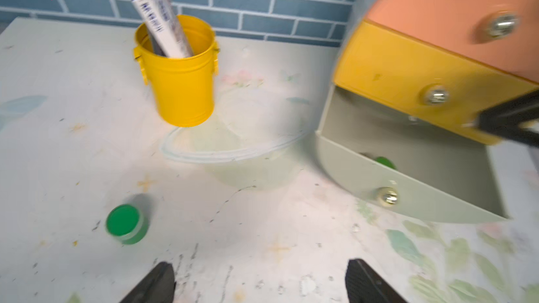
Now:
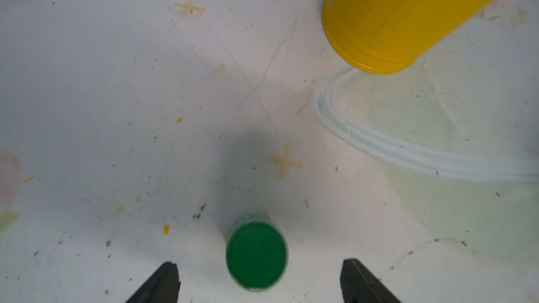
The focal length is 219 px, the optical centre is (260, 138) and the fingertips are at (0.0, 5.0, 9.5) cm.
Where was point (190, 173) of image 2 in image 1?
[87, 207]
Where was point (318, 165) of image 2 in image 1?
[167, 178]
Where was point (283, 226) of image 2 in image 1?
[150, 214]
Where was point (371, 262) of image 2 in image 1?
[206, 213]
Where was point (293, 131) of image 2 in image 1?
[149, 166]
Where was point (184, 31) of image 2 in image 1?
[76, 138]
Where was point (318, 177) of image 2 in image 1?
[167, 183]
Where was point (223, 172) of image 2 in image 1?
[109, 200]
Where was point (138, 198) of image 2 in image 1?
[53, 233]
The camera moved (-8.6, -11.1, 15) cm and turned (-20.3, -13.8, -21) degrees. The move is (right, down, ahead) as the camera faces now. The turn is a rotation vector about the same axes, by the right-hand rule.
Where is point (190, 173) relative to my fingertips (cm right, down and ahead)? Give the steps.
Match in image 1: (87, 207)
Lens distortion: small
Corrected for the turn = (87, 207) rotated by (20.3, 13.8, 21) degrees = (162, 77)
Disparity in y = 77 − 173 = -96 px
Pixels from centre = 77 − 138 = -61 px
Depth = (focal length × move down − pixels from centre × move ahead) ÷ disparity = (219 × (-11.1) − (-61) × 15) ÷ (-96) = (-2430.9 − (-915)) ÷ (-96) = -1515.9 ÷ (-96) = 15.8 cm
Right of the camera ≈ -5.0 cm
Down from the camera ≈ 2.3 cm
From the fingertips = (right, down, depth) − fingertips = (-5.0, 2.3, 15.8) − (0.0, 5.0, 9.5) = (-5.0, -2.7, 6.3) cm
Is that point where the fingertips would close? no
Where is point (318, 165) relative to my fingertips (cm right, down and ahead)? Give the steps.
Match in image 1: (167, 178)
Lens distortion: small
Corrected for the turn = (167, 178) rotated by (20.3, 13.8, 21) degrees = (229, 76)
Disparity in x = 229 − 318 = -89 px
Pixels from centre = 229 − 260 = -31 px
Depth = (focal length × move right − pixels from centre × move ahead) ÷ disparity = (219 × (-8.6) − (-31) × 15) ÷ (-89) = (-1883.4 − (-465)) ÷ (-89) = -1418.4 ÷ (-89) = 15.9 cm
Right of the camera ≈ 4.2 cm
Down from the camera ≈ 1.8 cm
From the fingertips = (right, down, depth) − fingertips = (4.2, 1.8, 15.9) − (0.0, 5.0, 9.5) = (4.2, -3.2, 6.4) cm
Is that point where the fingertips would close? no
